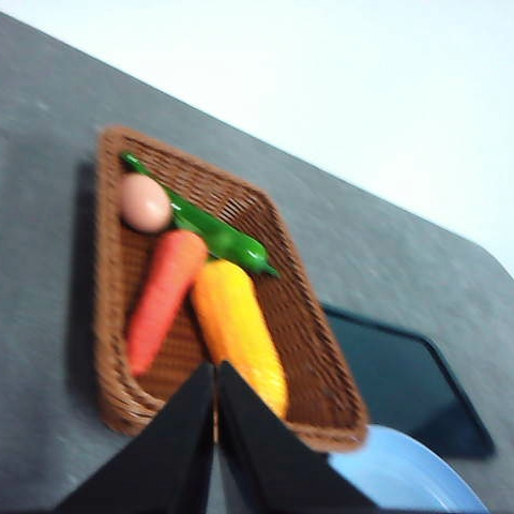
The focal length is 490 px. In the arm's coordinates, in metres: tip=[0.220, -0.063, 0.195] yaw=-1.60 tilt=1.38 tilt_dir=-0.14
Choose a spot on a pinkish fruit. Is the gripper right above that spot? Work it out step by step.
Pinkish fruit: at (145, 201)
Where the gripper would land: below the image
Offset right in the image: about -0.005 m
Offset up in the image: about 0.289 m
Image right, in the arm's axes = (cos(yaw), sin(yaw)) = (cos(-1.60), sin(-1.60)) = (-0.029, -1.000)
Image up, in the arm's axes = (-sin(yaw), cos(yaw)) = (1.000, -0.029)
Move = offset right * image right + offset up * image up = -0.005 * (-0.029, -1.000) + 0.289 * (1.000, -0.029) = (0.289, -0.003) m
Goal = tip + move = (0.220, -0.063) + (0.289, -0.003) = (0.509, -0.066) m
Distance to move = sqrt(0.289^2 + (-0.003)^2) = 0.289 m
Lined up (within 0.02 m)? 0.289 >= 0.02, so no
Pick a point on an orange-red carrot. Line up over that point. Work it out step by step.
Orange-red carrot: at (165, 298)
Where the gripper would land: below the image
Offset right in the image: about 0.030 m
Offset up in the image: about 0.188 m
Image right, in the arm's axes = (cos(yaw), sin(yaw)) = (cos(-1.60), sin(-1.60)) = (-0.029, -1.000)
Image up, in the arm's axes = (-sin(yaw), cos(yaw)) = (1.000, -0.029)
Move = offset right * image right + offset up * image up = 0.030 * (-0.029, -1.000) + 0.188 * (1.000, -0.029) = (0.187, -0.035) m
Goal = tip + move = (0.220, -0.063) + (0.187, -0.035) = (0.407, -0.098) m
Distance to move = sqrt(0.187^2 + (-0.035)^2) = 0.190 m
Lined up before moving (within 0.02 m)? 0.190 >= 0.02, so no
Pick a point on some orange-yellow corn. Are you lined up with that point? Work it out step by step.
Orange-yellow corn: at (240, 334)
Where the gripper would land: below the image
Offset right in the image: about 0.086 m
Offset up in the image: about 0.173 m
Image right, in the arm's axes = (cos(yaw), sin(yaw)) = (cos(-1.60), sin(-1.60)) = (-0.029, -1.000)
Image up, in the arm's axes = (-sin(yaw), cos(yaw)) = (1.000, -0.029)
Move = offset right * image right + offset up * image up = 0.086 * (-0.029, -1.000) + 0.173 * (1.000, -0.029) = (0.171, -0.091) m
Goal = tip + move = (0.220, -0.063) + (0.171, -0.091) = (0.391, -0.154) m
Distance to move = sqrt(0.171^2 + (-0.091)^2) = 0.194 m
Lined up (within 0.02 m)? 0.194 >= 0.02, so no
